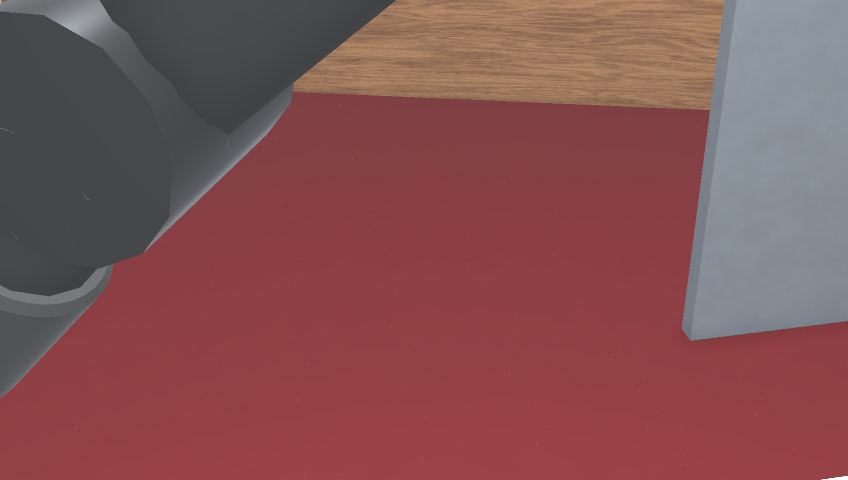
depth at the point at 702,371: 1.9 m
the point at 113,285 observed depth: 2.2 m
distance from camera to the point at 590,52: 2.9 m
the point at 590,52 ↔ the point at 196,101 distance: 2.8 m
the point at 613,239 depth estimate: 2.3 m
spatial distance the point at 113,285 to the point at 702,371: 1.3 m
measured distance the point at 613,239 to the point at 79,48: 2.1 m
